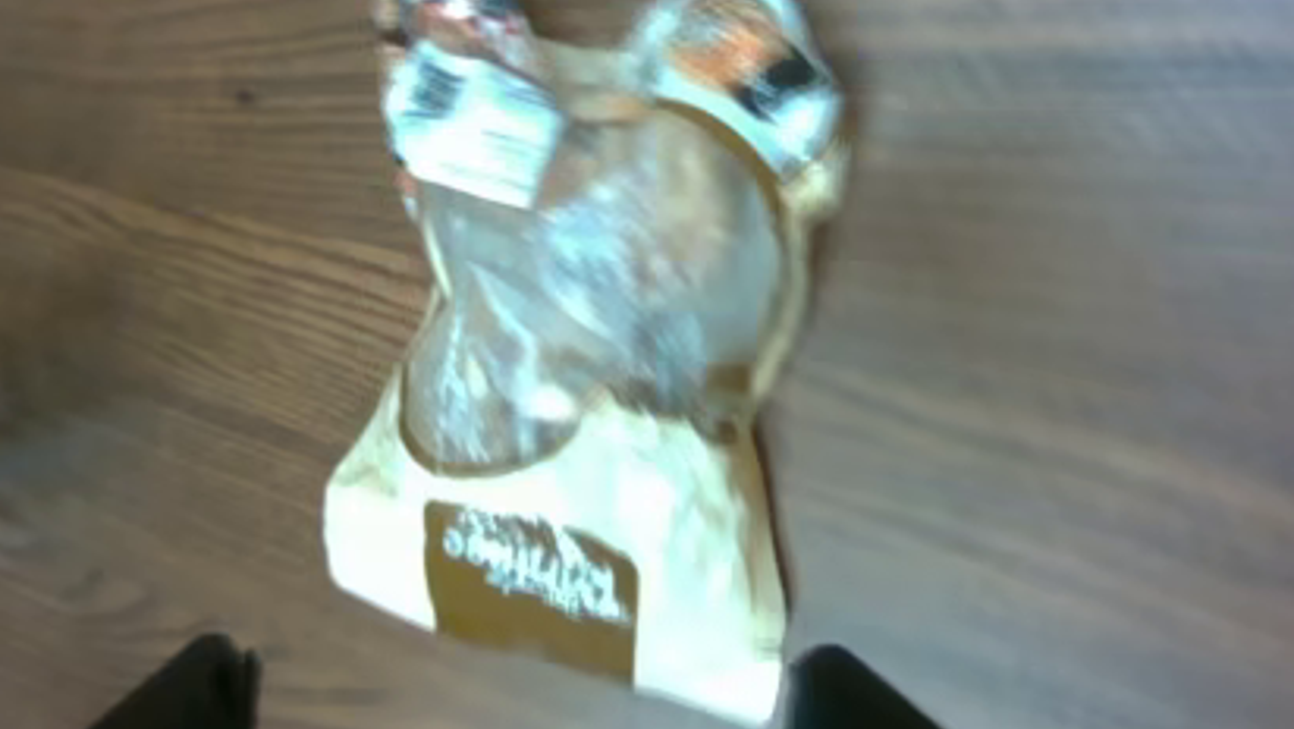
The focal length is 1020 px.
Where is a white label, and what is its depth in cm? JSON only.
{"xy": [475, 124], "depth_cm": 27.3}
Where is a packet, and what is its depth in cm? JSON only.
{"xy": [623, 171], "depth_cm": 27.4}
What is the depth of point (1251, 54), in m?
0.23
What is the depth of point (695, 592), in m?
0.29
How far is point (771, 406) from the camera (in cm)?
29.5
